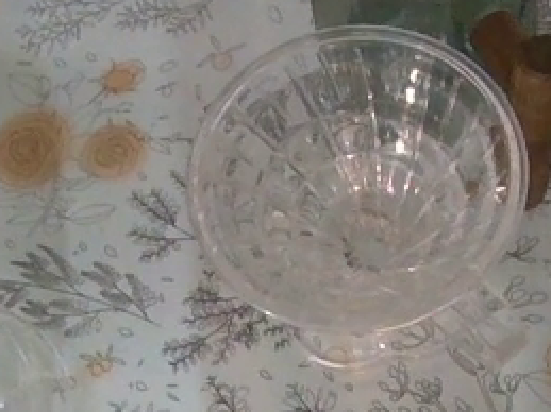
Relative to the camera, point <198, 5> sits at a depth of 0.40 m.
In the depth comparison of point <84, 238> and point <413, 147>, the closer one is point <413, 147>.
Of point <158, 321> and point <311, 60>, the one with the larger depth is point <158, 321>.
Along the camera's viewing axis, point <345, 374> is 0.32 m out.
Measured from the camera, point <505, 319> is 0.32 m away.
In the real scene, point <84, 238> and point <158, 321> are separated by 0.05 m, point to point.
